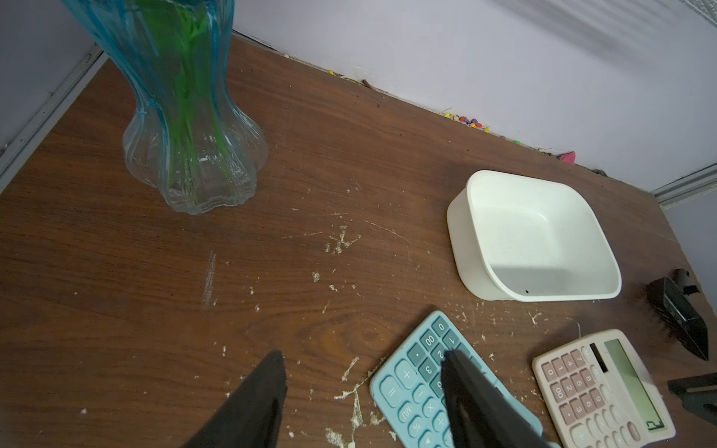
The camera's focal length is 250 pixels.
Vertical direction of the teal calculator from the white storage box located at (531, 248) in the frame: down
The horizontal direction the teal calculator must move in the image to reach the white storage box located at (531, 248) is right.
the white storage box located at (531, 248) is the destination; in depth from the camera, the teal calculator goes farther
